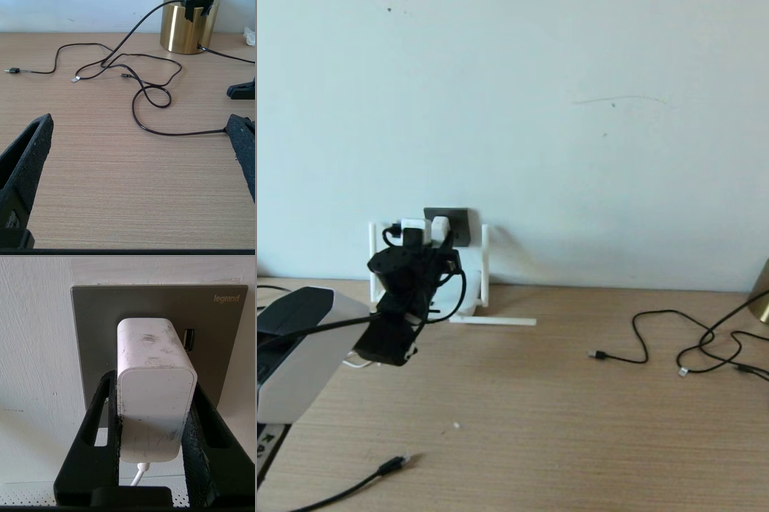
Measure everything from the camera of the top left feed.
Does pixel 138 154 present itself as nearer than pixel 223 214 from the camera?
No

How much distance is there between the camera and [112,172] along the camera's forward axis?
12.84 inches

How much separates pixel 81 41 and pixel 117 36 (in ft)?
0.322

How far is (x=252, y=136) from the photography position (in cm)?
10.2

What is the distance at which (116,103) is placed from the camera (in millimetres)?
429

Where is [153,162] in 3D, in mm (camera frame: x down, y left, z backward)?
(52, -38, -339)

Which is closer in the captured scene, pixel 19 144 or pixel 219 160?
pixel 19 144

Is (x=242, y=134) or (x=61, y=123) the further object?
(x=61, y=123)

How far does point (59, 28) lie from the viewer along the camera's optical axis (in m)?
0.628

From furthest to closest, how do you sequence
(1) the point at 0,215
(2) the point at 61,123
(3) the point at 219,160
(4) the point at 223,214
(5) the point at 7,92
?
(5) the point at 7,92 → (2) the point at 61,123 → (3) the point at 219,160 → (4) the point at 223,214 → (1) the point at 0,215

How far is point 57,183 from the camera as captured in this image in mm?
312

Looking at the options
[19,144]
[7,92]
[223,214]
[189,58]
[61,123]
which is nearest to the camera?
[19,144]

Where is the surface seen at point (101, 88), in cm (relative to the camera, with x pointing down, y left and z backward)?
(-7.8, 5.1, -46.0)

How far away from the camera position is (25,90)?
1.496 ft

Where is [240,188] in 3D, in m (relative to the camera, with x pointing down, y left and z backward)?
(0.083, -0.153, -0.311)

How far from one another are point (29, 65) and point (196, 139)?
0.400 meters

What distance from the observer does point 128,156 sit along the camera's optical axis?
0.346 m

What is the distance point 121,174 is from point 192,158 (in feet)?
0.364

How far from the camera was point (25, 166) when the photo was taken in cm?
8.5

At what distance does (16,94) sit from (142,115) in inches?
9.97

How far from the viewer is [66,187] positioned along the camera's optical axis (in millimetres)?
309

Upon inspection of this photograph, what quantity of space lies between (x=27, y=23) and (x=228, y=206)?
64.6 centimetres

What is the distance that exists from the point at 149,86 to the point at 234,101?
16.2cm
